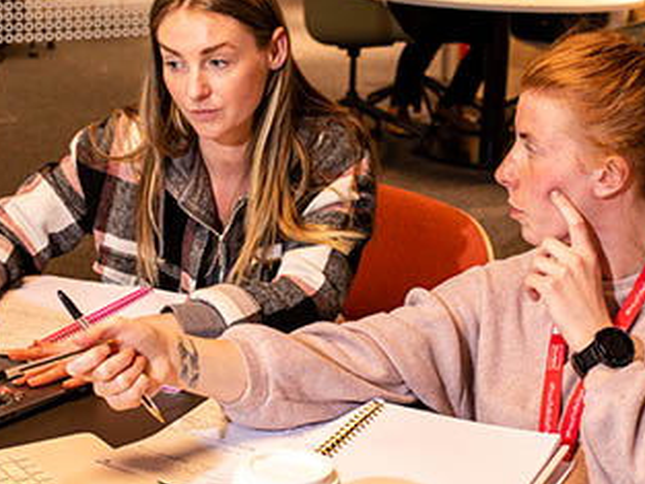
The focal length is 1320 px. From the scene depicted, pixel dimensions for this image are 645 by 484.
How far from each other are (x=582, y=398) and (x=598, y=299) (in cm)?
12

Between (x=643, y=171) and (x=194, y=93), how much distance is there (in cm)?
68

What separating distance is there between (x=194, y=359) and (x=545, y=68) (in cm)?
57

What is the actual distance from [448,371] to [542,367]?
12 cm

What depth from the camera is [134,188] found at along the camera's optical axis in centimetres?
210

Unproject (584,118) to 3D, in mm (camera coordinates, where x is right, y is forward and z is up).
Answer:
(318, 1603, 150)

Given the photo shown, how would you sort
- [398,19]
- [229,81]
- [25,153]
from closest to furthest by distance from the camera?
[229,81] → [25,153] → [398,19]

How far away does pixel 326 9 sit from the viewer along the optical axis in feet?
19.8

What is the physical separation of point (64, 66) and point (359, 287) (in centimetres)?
181

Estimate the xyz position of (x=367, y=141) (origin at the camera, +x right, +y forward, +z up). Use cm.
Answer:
(7, 212, 16)

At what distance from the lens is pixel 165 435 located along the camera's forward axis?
4.85ft

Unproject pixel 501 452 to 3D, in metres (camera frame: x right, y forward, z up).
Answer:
(0.19, 1.39, -0.22)

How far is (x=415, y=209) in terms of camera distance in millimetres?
2275

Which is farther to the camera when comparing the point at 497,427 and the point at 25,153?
the point at 25,153

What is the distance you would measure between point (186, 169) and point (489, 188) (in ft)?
11.7

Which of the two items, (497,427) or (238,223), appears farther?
(238,223)

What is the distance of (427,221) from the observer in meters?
2.25

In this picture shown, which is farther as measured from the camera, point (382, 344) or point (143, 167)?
point (143, 167)

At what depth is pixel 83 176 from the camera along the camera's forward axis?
6.97 feet

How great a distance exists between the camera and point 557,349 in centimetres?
158

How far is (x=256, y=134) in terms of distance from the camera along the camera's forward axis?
81.1 inches

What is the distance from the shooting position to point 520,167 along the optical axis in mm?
1633

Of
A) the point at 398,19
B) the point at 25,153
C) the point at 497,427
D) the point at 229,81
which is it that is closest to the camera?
the point at 497,427
